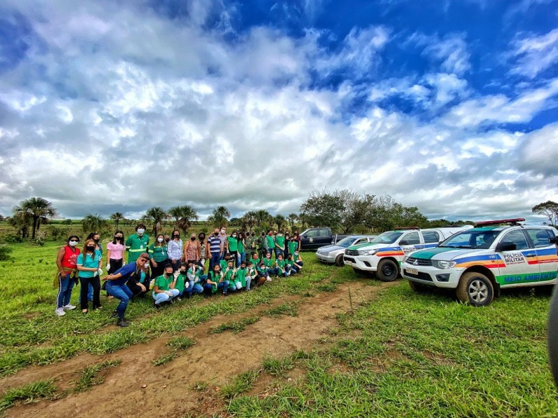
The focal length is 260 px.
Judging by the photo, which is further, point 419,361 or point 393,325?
point 393,325

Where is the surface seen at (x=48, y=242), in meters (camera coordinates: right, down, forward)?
(-26.22, 3.87, 30.01)

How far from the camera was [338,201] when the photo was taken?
32.1m

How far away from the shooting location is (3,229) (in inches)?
1571

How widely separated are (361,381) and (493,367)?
154cm

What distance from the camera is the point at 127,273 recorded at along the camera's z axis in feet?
17.5

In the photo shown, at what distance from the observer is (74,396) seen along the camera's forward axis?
9.28 feet

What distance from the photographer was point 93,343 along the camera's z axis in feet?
13.3

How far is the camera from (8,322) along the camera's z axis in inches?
200

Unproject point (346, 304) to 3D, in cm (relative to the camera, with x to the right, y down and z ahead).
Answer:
(149, 213, 581)

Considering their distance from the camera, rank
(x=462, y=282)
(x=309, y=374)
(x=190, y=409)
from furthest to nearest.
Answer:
(x=462, y=282) > (x=309, y=374) > (x=190, y=409)

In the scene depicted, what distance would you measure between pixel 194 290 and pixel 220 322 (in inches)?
90.3

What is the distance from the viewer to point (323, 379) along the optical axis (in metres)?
2.90

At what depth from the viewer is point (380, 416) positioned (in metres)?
2.30

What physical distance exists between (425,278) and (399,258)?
272 cm

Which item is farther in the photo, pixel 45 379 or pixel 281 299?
pixel 281 299

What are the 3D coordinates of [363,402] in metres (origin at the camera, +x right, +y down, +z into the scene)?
(0.81, 1.86, 2.51)

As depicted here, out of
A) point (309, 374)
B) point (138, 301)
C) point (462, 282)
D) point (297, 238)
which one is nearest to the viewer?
point (309, 374)

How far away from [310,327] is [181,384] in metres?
2.29

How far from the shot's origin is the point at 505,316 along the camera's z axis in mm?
4471

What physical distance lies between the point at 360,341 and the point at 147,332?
3.46 m

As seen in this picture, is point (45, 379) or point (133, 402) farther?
point (45, 379)

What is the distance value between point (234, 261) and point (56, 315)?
170 inches
